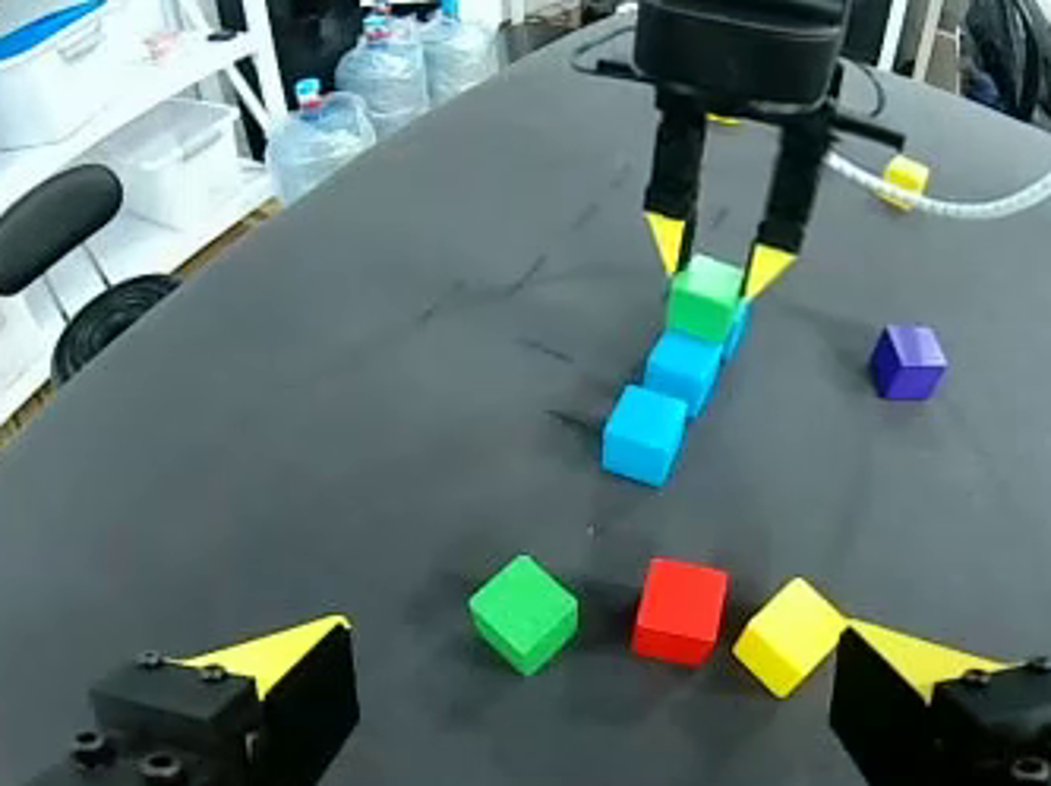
If the image were wrongly displayed as its mirror image, which way would one look from the red cube at column 683, row 595 to find the green cube at column 522, row 610, left or right?
Right
If the robot grabbed at the view's centre and missed the purple cube at column 910, row 358, on which side of the purple cube at column 910, row 358 did that attempt land, right or left?
Left
A vertical line starts at the photo's centre and slides sideways. To cross the yellow cube at column 796, row 626 before reaching a side edge, which way should it slide, left or right?
Right
If someone accidentally deleted half the image and the yellow cube at column 796, row 626 vanished, which half went, left or right?
Right
If every pixel's x were replaced by width minus x, which side would the purple cube at column 910, row 358 land on, left or right?
Left
